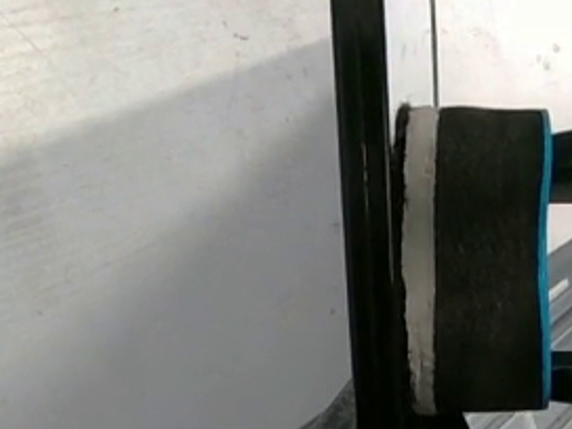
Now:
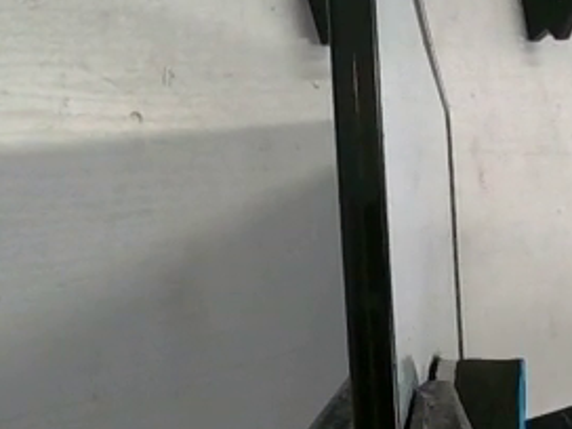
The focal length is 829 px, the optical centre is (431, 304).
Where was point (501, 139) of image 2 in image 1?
out of view
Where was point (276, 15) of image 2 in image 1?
out of view
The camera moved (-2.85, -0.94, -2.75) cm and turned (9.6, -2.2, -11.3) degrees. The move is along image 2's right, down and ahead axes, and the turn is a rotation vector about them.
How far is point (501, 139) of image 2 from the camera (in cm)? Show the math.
Match in image 1: out of view, so can't triangulate
Estimated depth ≈ 42.7 cm
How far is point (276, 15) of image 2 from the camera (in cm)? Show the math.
Match in image 1: out of view, so can't triangulate
Estimated depth ≈ 33.2 cm
